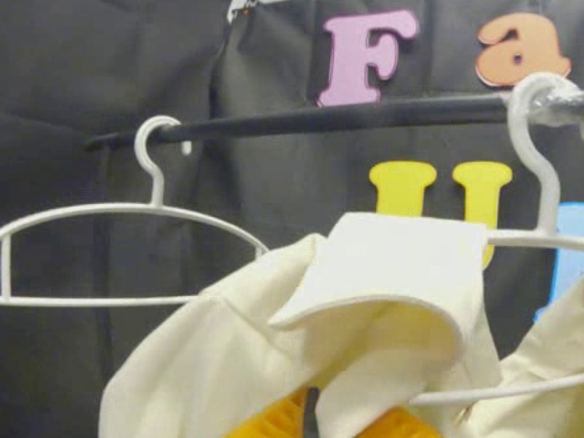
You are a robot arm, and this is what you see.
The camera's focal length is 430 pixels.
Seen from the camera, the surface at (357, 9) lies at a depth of 111.8 cm.
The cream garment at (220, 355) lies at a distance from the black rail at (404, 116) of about 18.8 cm.
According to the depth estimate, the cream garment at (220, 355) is 17.1 cm from the camera.
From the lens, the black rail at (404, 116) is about 24.8 cm away.
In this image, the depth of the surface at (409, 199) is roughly 93.5 cm.
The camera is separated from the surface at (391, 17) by 104.4 cm.
